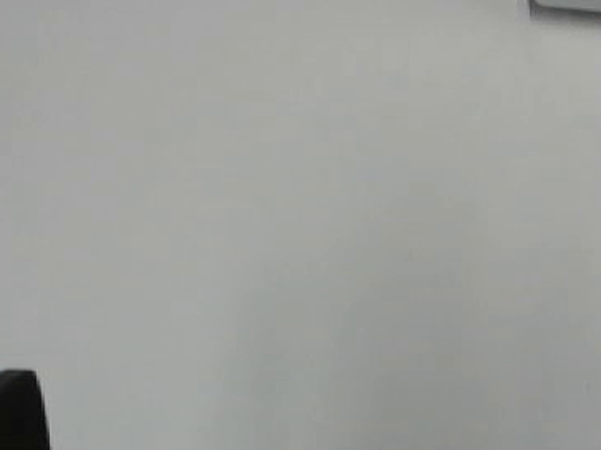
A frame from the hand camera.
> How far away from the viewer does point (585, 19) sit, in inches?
It's roughly 18.9 in from the lens.
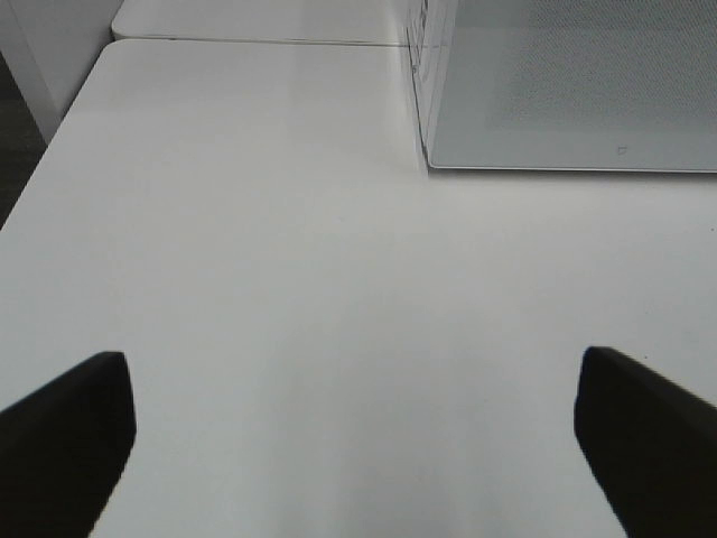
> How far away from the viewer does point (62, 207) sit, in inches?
It's roughly 19.2 in from the lens.
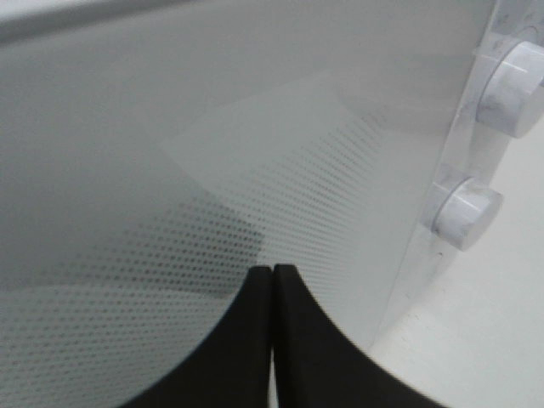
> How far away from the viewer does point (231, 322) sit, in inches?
It's roughly 3.4 in from the lens.
